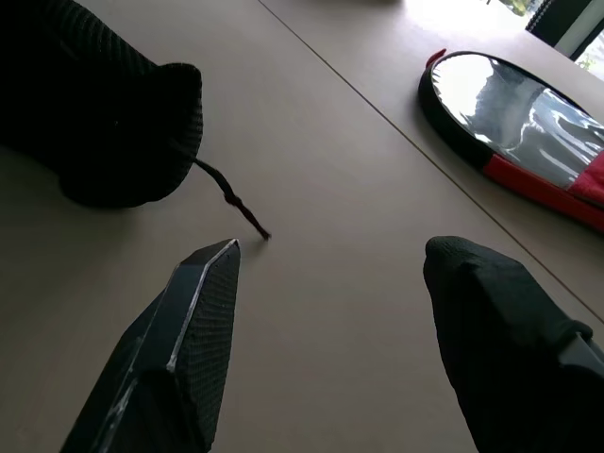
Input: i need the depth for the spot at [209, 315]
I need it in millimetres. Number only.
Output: 71
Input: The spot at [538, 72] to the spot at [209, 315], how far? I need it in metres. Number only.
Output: 0.560
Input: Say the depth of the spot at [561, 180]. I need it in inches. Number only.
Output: 11.2
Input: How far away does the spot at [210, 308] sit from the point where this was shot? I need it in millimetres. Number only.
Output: 73
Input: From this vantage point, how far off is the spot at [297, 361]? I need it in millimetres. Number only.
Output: 144
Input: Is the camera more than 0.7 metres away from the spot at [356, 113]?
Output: No.
